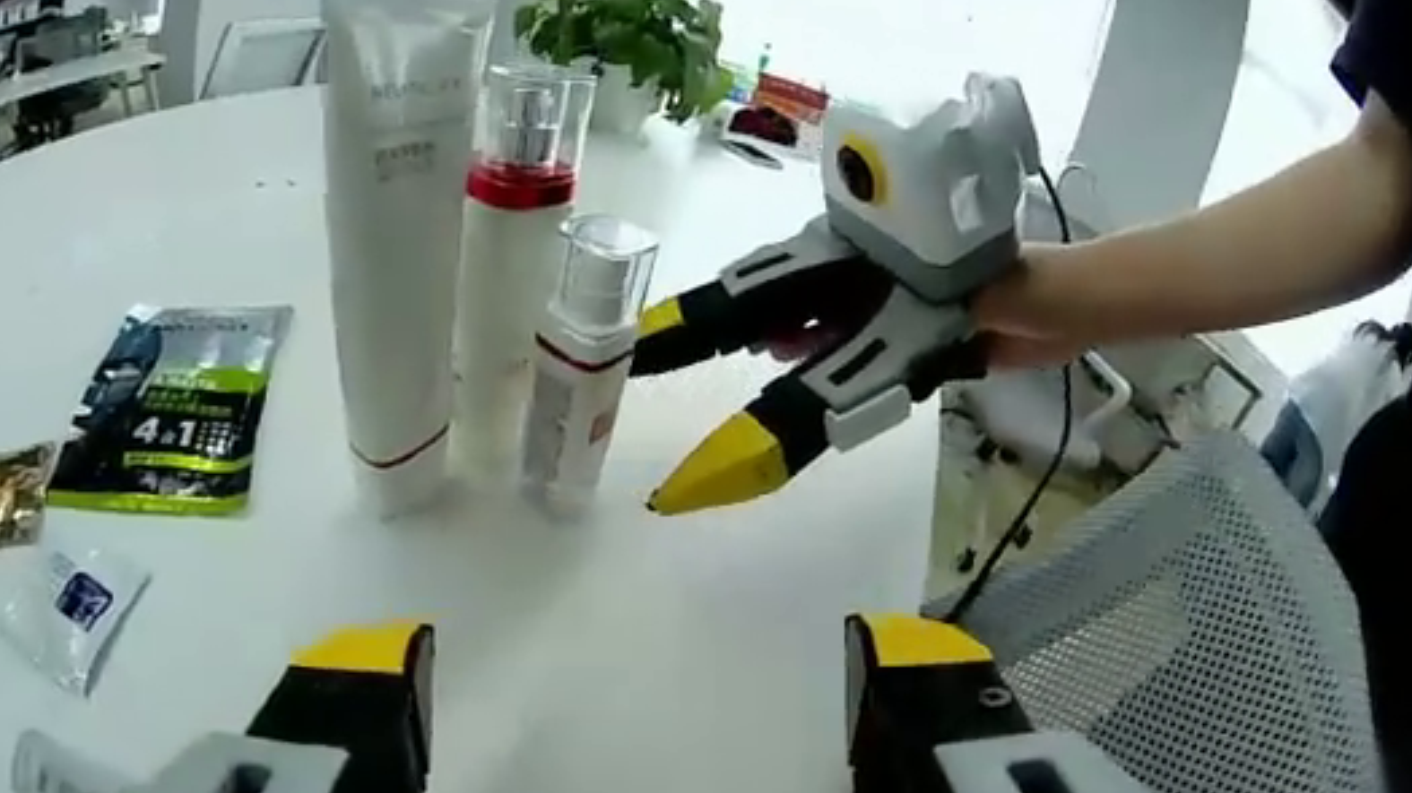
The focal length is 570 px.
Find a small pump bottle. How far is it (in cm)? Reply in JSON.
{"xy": [584, 345], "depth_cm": 18.2}
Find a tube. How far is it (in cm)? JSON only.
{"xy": [404, 49], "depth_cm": 12.4}
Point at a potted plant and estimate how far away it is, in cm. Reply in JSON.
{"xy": [649, 41], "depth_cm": 80.4}
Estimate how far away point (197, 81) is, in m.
1.773
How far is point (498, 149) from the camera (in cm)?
18.0
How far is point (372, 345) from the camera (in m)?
0.164
